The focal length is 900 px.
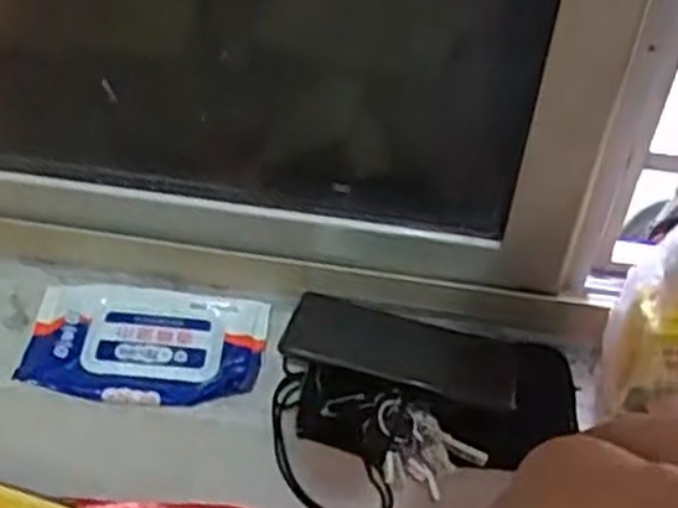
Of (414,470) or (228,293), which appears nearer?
(414,470)

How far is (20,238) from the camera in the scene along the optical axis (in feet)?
2.29

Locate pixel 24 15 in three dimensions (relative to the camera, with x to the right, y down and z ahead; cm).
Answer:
(-37.7, -28.6, 109.7)

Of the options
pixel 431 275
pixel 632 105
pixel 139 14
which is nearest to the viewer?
pixel 632 105

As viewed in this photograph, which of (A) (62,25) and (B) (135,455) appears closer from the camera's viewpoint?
(B) (135,455)

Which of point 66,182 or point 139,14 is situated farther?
point 139,14

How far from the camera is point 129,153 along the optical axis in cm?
122.8

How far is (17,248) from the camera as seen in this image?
27.69 inches

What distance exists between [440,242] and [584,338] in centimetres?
13.4

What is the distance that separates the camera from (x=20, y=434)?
702 millimetres

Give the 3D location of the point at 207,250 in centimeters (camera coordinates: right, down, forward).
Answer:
(-9.9, -0.2, 68.1)

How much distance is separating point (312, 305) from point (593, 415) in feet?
0.74

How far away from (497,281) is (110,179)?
0.964 ft

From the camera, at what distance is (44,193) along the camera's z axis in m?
0.68

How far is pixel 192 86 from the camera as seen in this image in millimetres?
1097

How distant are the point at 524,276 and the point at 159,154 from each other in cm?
68.2

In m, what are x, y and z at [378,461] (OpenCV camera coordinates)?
(0.027, 0.144, 0.621)

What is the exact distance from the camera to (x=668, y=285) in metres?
0.57

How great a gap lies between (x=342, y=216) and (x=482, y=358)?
0.509ft

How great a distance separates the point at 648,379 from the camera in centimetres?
60.9

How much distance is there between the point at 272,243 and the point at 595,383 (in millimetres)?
262

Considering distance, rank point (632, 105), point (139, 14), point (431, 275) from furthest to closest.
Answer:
point (139, 14) > point (431, 275) > point (632, 105)

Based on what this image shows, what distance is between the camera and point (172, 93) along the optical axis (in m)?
1.12
